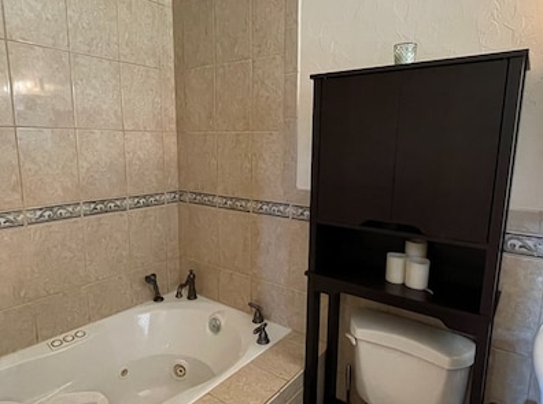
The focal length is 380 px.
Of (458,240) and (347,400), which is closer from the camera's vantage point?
(458,240)

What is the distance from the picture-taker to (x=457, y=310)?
1166 millimetres

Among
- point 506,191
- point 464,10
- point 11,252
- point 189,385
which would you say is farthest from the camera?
point 189,385

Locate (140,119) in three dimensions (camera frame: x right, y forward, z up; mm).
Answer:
(-674, 1931, 421)

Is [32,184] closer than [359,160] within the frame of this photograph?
No

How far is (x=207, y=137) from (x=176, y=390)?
131cm

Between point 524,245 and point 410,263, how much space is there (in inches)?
14.0

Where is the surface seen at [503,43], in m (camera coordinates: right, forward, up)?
(0.73, 1.21, 0.50)

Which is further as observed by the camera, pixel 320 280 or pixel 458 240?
pixel 320 280

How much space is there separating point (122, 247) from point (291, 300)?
2.97 feet

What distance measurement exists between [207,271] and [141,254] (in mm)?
370

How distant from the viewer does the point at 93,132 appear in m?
1.75

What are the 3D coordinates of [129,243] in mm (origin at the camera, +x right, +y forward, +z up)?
(-745, 1966, -216)

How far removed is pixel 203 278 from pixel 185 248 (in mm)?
211

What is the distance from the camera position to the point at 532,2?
1.15m

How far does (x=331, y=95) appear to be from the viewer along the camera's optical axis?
129 cm

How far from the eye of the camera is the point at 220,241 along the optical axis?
203 cm

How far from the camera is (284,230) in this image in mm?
1774

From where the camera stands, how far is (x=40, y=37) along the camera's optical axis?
153cm

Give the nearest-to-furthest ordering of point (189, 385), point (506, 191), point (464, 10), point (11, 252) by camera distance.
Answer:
point (506, 191), point (464, 10), point (11, 252), point (189, 385)

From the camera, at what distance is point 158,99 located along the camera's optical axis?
2.00m

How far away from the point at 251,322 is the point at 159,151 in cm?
103

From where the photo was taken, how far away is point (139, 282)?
204 centimetres
